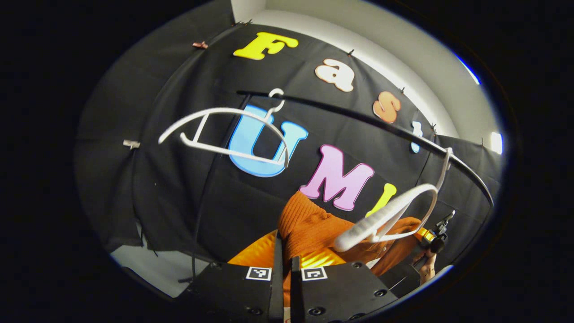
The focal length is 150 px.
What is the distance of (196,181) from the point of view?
62.8cm

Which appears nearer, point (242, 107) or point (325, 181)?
point (242, 107)

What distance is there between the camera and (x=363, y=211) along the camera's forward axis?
0.705 meters

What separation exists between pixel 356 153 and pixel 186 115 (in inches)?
35.48

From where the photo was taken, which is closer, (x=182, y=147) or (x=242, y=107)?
(x=242, y=107)

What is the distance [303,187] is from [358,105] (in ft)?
1.897

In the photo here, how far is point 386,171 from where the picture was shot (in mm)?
694

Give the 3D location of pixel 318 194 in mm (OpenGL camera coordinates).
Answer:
(153, -159, -665)

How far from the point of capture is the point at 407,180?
0.696 metres

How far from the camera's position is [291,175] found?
63.8 cm

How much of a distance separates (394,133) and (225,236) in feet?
3.031

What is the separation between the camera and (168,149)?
22.92 inches

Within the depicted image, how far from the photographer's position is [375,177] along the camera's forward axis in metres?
0.694

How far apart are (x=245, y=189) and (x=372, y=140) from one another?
2.387ft

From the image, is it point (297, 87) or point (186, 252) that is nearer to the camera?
point (297, 87)

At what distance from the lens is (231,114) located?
0.577 meters

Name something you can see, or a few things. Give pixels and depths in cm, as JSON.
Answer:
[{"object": "rail", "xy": [358, 117], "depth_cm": 21.4}, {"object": "orange garment", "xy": [309, 224], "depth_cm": 11.5}]

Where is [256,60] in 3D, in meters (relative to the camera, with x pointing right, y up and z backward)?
(-0.157, 0.607, -0.539)
